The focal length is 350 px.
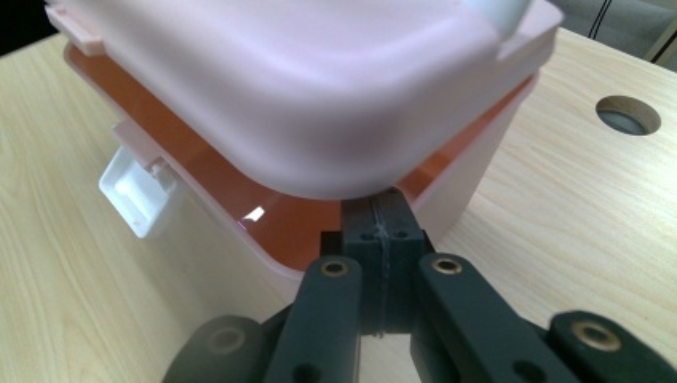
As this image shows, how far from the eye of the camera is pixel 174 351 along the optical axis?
0.220m

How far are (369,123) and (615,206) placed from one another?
0.874 ft

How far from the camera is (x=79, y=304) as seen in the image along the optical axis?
24.1cm

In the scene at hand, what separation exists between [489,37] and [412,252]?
61mm

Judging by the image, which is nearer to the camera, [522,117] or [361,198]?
[361,198]

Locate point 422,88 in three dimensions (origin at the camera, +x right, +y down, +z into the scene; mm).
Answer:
(20, -24, 81)

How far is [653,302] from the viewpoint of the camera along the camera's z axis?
0.217 m

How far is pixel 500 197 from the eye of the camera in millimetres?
266

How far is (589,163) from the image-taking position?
0.277 metres

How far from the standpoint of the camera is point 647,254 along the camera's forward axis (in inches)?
9.19

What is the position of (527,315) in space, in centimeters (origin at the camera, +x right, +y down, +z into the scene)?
(12.0, 7.9, 21.8)

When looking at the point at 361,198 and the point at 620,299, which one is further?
the point at 620,299

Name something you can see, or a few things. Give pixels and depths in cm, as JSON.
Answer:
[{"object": "raised lid", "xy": [320, 88], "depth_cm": 7.5}]

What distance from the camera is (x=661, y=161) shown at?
10.77 inches

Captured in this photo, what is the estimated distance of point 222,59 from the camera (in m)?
0.084

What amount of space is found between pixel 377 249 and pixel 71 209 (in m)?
0.311

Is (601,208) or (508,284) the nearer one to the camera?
(508,284)

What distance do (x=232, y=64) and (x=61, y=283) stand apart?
263 millimetres
